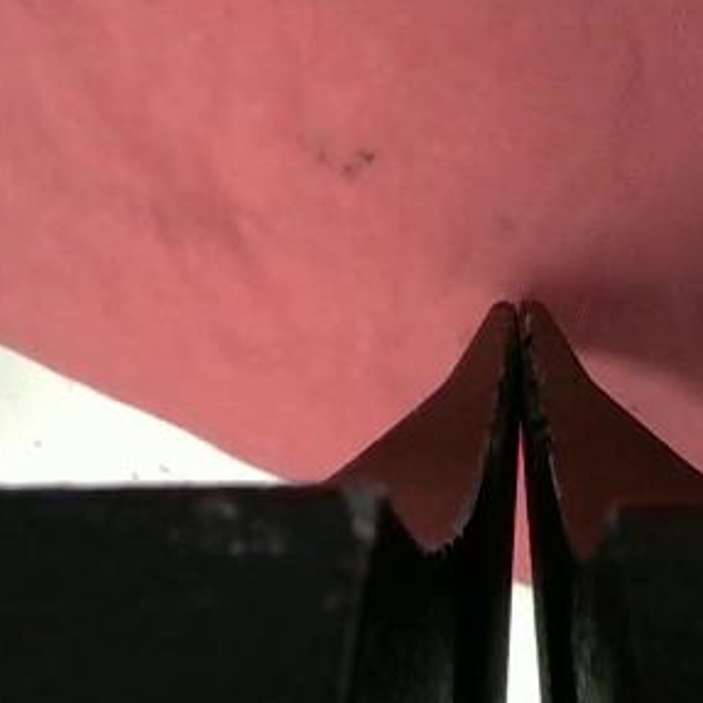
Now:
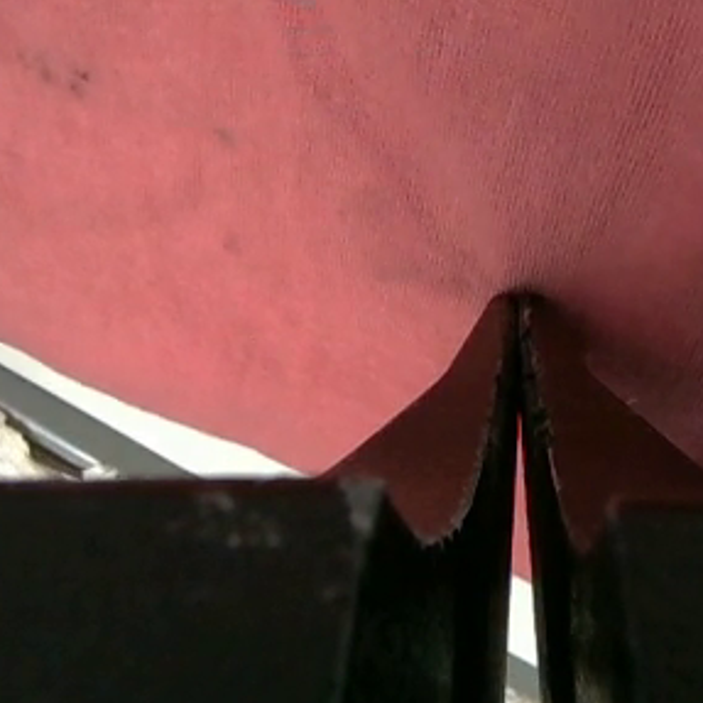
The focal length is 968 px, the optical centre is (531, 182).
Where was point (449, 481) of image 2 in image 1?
on the gripper
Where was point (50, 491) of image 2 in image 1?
on the gripper
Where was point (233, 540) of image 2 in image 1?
on the gripper
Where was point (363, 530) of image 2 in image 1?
on the gripper
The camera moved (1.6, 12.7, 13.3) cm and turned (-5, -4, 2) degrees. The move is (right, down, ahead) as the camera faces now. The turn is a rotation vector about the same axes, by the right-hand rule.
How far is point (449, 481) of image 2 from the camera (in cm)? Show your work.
In image 1: it moves with the camera, so can't triangulate
Depth ≈ 8.1 cm
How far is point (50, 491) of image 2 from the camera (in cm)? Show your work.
In image 1: it moves with the camera, so can't triangulate
Depth ≈ 3.5 cm
